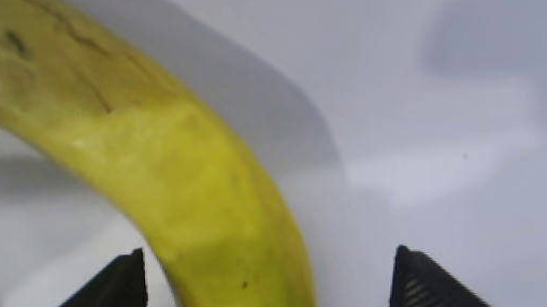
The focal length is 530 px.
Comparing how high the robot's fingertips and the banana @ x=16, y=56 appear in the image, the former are lower.
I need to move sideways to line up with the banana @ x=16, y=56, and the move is 4.7 cm to the left.
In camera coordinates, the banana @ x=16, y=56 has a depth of 10.0 cm.
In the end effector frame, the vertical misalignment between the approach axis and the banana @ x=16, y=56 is 5.2 cm up.
